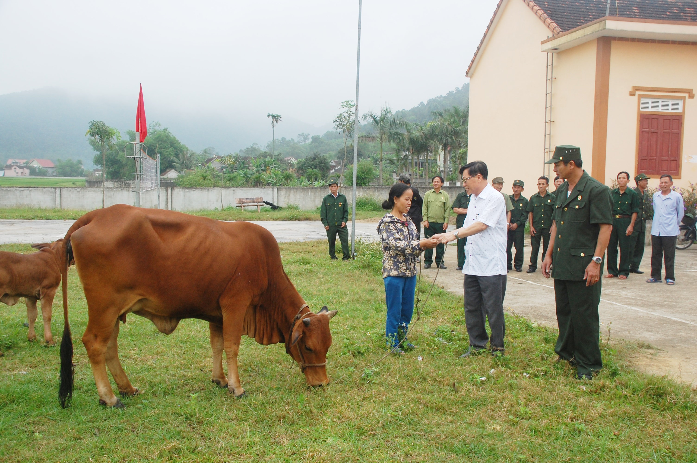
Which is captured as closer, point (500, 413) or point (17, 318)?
point (500, 413)

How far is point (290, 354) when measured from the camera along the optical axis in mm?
4387

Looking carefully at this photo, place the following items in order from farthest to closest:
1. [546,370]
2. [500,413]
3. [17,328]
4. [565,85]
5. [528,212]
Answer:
[565,85] → [528,212] → [17,328] → [546,370] → [500,413]

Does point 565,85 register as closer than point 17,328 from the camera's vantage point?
No

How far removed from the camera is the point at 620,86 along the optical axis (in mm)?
13797

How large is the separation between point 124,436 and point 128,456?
282 mm

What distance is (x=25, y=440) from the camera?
332 centimetres

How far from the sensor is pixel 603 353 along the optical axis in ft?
16.0

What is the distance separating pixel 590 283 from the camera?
14.1ft

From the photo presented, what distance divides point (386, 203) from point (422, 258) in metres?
6.47

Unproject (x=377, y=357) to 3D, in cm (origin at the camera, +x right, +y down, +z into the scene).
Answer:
(29, 128, 501)

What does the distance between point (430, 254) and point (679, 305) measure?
4718mm

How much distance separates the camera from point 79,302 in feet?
23.7

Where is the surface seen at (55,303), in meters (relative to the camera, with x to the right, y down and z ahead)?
(-4.37, 1.08, 7.30)

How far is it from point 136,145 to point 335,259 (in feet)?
16.7

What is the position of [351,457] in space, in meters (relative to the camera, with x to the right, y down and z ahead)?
(0.02, 1.45, 3.15)

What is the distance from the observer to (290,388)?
4266 millimetres

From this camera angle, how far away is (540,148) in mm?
15719

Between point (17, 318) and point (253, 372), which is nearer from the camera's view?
point (253, 372)

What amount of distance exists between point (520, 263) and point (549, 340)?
16.8 feet

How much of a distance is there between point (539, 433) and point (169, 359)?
3.50 m

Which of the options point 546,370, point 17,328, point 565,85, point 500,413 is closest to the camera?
point 500,413

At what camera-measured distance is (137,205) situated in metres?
7.16
